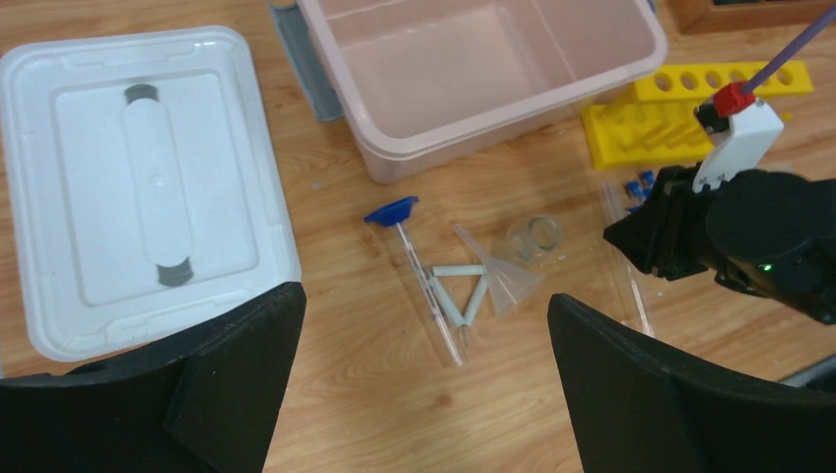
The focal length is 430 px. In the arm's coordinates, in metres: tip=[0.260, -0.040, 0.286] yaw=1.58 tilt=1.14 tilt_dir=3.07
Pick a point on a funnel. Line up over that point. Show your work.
Funnel: pixel (512, 281)
Spot straight below the gripper: (374, 330)
Gap right in the picture ≈ 0.131 m
Gap up in the picture ≈ 0.050 m
Picture right, in the arm's axes = (cos(yaw), sin(yaw)) = (cos(1.58), sin(1.58)) = (-0.009, 1.000)
Picture up, in the arm's axes = (-sin(yaw), cos(yaw)) = (-1.000, -0.009)
Move = gap right × picture right + gap up × picture up = 0.131 × (-0.009, 1.000) + 0.050 × (-1.000, -0.009) = (-0.051, 0.131) m
Target = tip + move = (0.260, -0.040) + (-0.051, 0.131) = (0.209, 0.091) m
Distance to move = √((-0.051)² + 0.131²) = 0.141 m
Already lined up (within 0.02 m)? 0.141 ≥ 0.02, so no
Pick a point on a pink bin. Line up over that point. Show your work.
Pink bin: pixel (456, 73)
Spot straight below the gripper: (374, 330)
Gap right in the picture ≈ 0.079 m
Gap up in the picture ≈ 0.289 m
Picture right, in the arm's axes = (cos(yaw), sin(yaw)) = (cos(1.58), sin(1.58)) = (-0.009, 1.000)
Picture up, in the arm's axes = (-sin(yaw), cos(yaw)) = (-1.000, -0.009)
Move = gap right × picture right + gap up × picture up = 0.079 × (-0.009, 1.000) + 0.289 × (-1.000, -0.009) = (-0.290, 0.076) m
Target = tip + move = (0.260, -0.040) + (-0.290, 0.076) = (-0.030, 0.036) m
Distance to move = √((-0.290)² + 0.076²) = 0.300 m
Already lined up (within 0.02 m)? 0.300 ≥ 0.02, so no
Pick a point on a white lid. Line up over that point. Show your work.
White lid: pixel (155, 234)
Spot straight below the gripper: (374, 330)
Gap right in the picture ≈ -0.206 m
Gap up in the picture ≈ 0.080 m
Picture right, in the arm's axes = (cos(yaw), sin(yaw)) = (cos(1.58), sin(1.58)) = (-0.009, 1.000)
Picture up, in the arm's axes = (-sin(yaw), cos(yaw)) = (-1.000, -0.009)
Move = gap right × picture right + gap up × picture up = -0.206 × (-0.009, 1.000) + 0.080 × (-1.000, -0.009) = (-0.078, -0.207) m
Target = tip + move = (0.260, -0.040) + (-0.078, -0.207) = (0.182, -0.247) m
Distance to move = √((-0.078)² + (-0.207)²) = 0.221 m
Already lined up (within 0.02 m)? 0.221 ≥ 0.02, so no
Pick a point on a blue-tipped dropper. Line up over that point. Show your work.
Blue-tipped dropper: pixel (390, 216)
Spot straight below the gripper: (374, 330)
Gap right in the picture ≈ 0.007 m
Gap up in the picture ≈ 0.103 m
Picture right, in the arm's axes = (cos(yaw), sin(yaw)) = (cos(1.58), sin(1.58)) = (-0.009, 1.000)
Picture up, in the arm's axes = (-sin(yaw), cos(yaw)) = (-1.000, -0.009)
Move = gap right × picture right + gap up × picture up = 0.007 × (-0.009, 1.000) + 0.103 × (-1.000, -0.009) = (-0.103, 0.006) m
Target = tip + move = (0.260, -0.040) + (-0.103, 0.006) = (0.157, -0.034) m
Distance to move = √((-0.103)² + 0.006²) = 0.103 m
Already lined up (within 0.02 m)? 0.103 ≥ 0.02, so no
